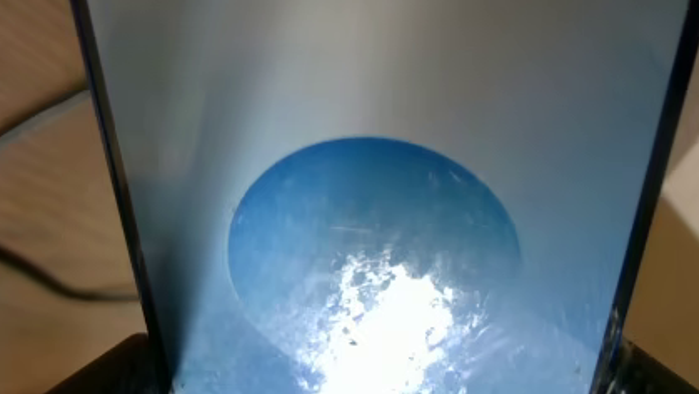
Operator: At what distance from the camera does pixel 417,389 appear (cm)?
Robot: 9.2 cm
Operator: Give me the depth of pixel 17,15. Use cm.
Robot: 15.9 cm
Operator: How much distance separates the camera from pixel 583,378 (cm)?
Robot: 8.7 cm
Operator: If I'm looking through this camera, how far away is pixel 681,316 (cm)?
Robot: 86.4 cm
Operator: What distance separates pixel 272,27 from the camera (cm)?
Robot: 6.9 cm
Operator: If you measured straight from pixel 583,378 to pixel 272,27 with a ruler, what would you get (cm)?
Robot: 7.3 cm
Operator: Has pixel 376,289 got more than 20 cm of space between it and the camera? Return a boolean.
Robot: False
